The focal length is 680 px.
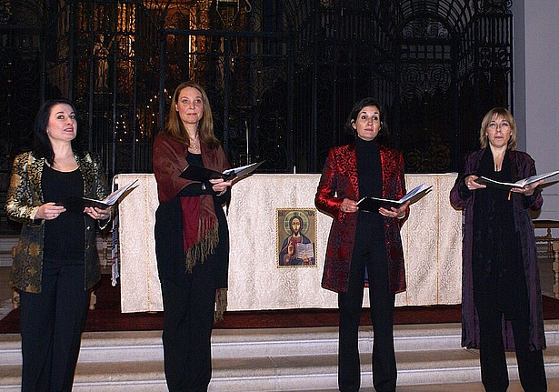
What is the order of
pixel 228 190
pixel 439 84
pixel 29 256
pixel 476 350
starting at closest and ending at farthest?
pixel 29 256 < pixel 228 190 < pixel 476 350 < pixel 439 84

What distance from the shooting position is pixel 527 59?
1041cm

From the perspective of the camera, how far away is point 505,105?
10487mm

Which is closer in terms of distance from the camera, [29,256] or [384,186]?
[29,256]

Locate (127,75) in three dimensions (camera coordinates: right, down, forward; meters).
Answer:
(-2.56, -2.04, 11.42)

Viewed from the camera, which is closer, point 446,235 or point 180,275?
point 180,275

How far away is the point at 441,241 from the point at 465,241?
1.78 metres

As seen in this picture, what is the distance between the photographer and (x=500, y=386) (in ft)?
13.2

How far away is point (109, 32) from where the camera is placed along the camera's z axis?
8.78 m

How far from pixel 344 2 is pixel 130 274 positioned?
18.6 ft

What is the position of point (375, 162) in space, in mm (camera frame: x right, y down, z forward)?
(590, -206, 4144)

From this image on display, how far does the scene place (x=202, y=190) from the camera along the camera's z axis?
3903mm

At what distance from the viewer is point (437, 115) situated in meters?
10.3

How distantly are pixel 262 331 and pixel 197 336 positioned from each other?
121 centimetres

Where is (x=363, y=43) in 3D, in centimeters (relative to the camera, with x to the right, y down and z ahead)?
(115, -210, 929)

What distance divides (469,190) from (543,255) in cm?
694

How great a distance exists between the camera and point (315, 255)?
567cm

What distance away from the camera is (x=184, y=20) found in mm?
12729

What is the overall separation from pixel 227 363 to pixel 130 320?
105cm

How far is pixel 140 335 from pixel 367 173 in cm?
206

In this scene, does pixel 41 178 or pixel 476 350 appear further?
pixel 476 350

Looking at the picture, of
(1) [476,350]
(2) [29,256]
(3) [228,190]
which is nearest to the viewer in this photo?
(2) [29,256]

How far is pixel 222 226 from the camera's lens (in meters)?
4.03
